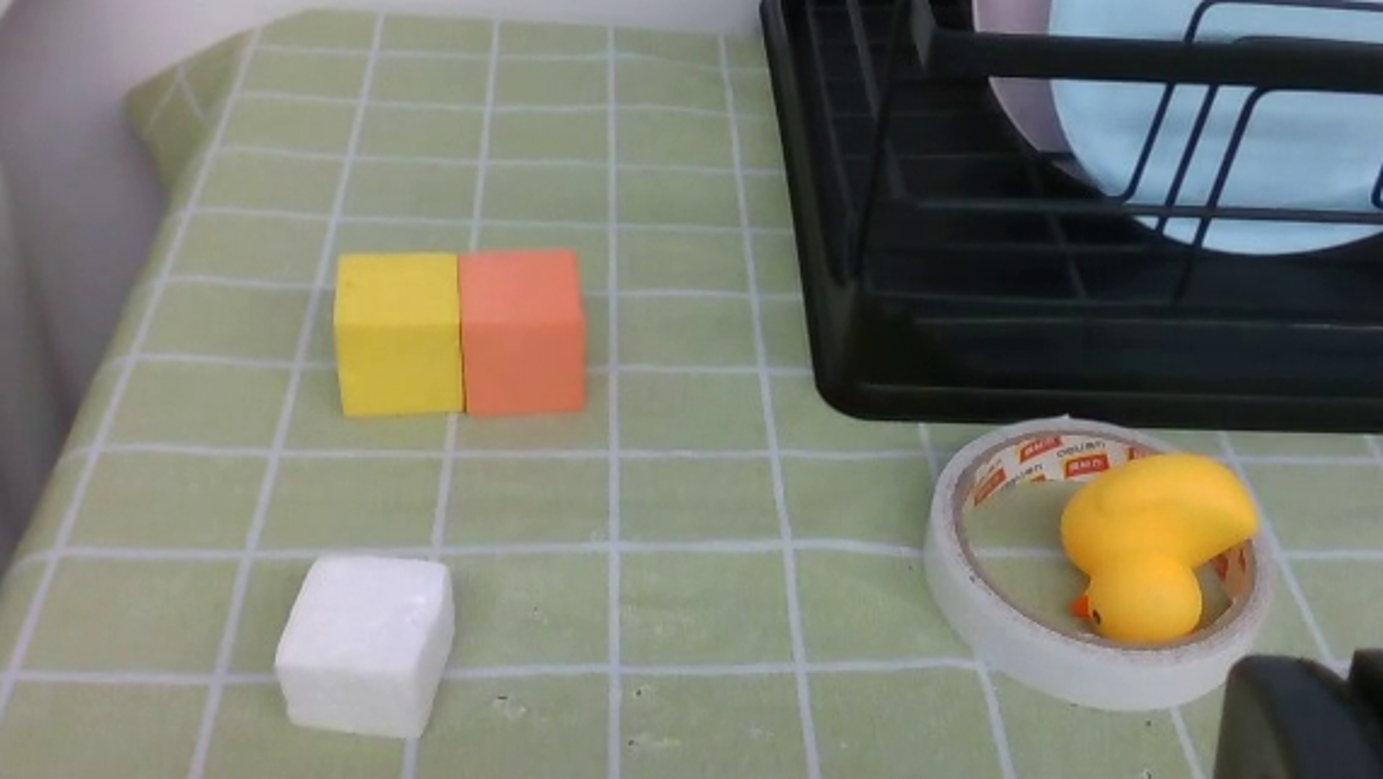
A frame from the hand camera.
Toward the cube located at (363, 651), the rack located at (980, 289) must move in the image in this vertical direction: down.
Moving the rack located at (980, 289) over to the cube located at (363, 651) requires a horizontal shift in the frame to the left.
For the tape roll to get to the cube located at (363, 651), it must be dragged across the image to the left.
The answer for where the tape roll is vertically in the image relative to the rack located at (980, 289) is down.
